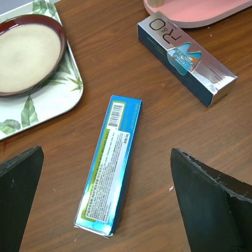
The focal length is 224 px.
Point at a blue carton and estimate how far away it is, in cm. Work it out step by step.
Location: (109, 163)
Edge pixels: (93, 232), (133, 98)
Size in the image = sqrt((133 - 93)^2 + (232 - 98)^2) = 140 px
Real size: about 18.7 cm
Depth = focal length * real size / size in the image = 224 * 18.7 / 140 = 29.9 cm
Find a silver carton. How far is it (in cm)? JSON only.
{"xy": [186, 61], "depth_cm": 34.5}
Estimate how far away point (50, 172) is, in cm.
35.0
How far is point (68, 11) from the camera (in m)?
0.496
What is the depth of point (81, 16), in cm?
48.3
